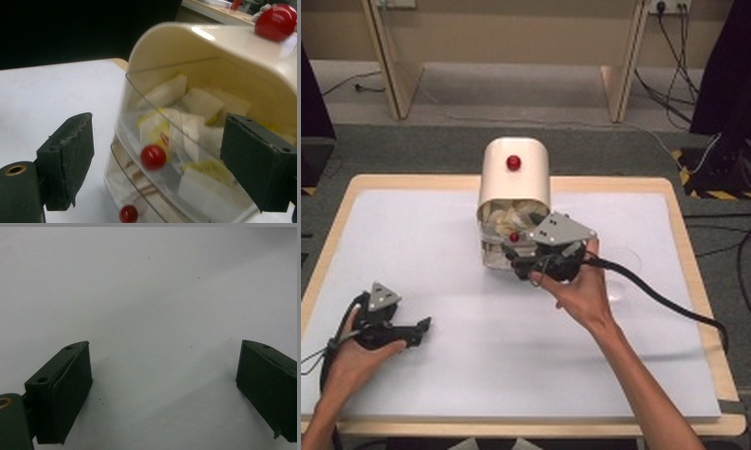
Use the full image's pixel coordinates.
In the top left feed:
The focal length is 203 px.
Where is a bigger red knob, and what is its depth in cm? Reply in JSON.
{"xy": [278, 21], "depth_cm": 13.3}
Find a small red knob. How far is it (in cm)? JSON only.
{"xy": [153, 156], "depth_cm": 15.4}
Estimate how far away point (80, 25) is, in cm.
93.1
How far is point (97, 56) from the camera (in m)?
1.106
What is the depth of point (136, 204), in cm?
18.9
